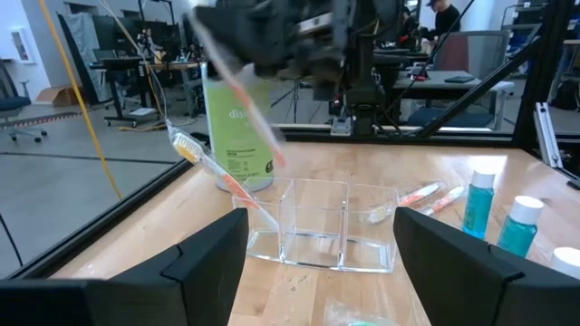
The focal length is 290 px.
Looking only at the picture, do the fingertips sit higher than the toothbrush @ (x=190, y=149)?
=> No
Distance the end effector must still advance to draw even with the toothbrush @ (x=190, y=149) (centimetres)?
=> 18.0
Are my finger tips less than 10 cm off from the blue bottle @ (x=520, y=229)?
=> No
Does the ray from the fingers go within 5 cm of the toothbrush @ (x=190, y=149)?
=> No
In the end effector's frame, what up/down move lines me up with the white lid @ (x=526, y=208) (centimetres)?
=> down: 7.2
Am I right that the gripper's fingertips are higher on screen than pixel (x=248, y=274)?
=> Yes
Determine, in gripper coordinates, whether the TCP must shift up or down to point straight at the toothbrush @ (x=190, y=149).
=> down
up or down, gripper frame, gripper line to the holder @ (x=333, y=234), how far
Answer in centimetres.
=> down: 17.0
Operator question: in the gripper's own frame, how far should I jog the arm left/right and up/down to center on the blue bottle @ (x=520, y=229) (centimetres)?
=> right: 20.7, down: 9.6
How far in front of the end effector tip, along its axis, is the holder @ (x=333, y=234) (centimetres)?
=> 24.8
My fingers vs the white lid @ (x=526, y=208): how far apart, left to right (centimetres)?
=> right: 20.4
